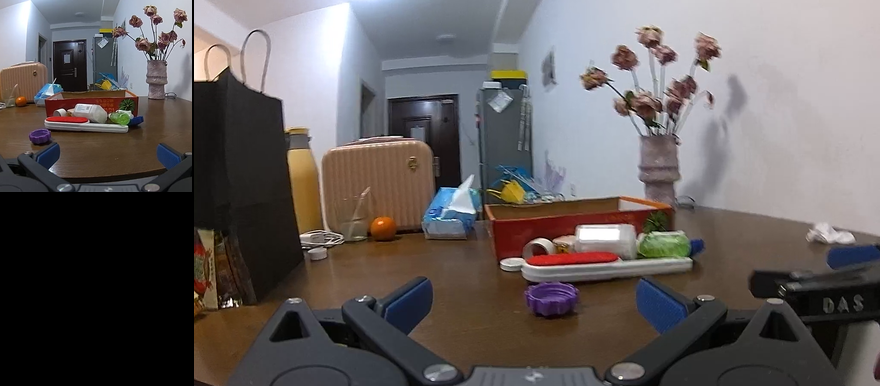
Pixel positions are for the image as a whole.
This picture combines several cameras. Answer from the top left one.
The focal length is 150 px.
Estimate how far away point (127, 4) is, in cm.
208.1
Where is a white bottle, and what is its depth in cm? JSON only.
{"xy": [92, 112], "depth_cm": 40.5}
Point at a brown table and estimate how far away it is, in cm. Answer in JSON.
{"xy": [168, 124], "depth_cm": 42.9}
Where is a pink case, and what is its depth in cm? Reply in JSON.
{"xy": [24, 82], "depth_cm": 76.4}
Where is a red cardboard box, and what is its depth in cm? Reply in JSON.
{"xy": [60, 104], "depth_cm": 49.9}
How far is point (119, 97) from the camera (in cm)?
49.8
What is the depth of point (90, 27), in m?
4.475
